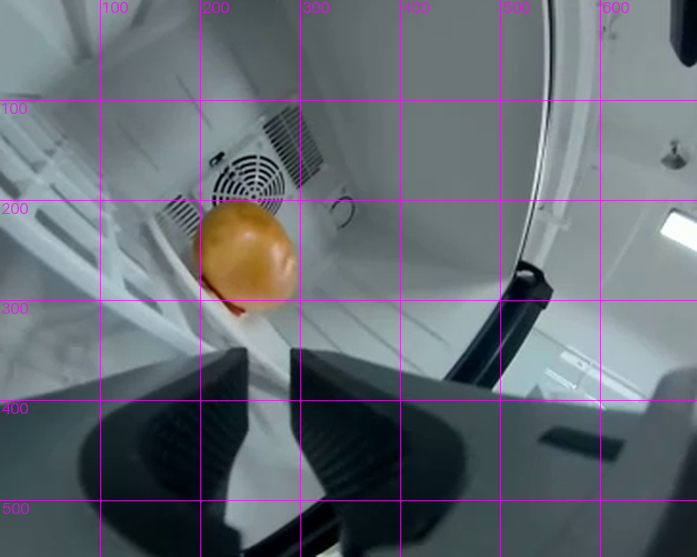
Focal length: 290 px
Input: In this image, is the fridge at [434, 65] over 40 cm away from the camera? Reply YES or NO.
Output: NO
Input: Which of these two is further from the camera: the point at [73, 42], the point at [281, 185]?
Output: point at [281, 185]
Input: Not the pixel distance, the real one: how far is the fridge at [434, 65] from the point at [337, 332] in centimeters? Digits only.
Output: 29.1
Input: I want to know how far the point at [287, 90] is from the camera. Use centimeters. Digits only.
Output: 23.1
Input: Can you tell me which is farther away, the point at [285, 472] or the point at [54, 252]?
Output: point at [285, 472]
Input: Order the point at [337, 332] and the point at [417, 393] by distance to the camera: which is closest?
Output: point at [417, 393]
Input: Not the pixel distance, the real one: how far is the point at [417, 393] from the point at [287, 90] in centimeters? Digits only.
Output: 26.8
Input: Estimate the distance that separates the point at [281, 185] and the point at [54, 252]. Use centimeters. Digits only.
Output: 25.6
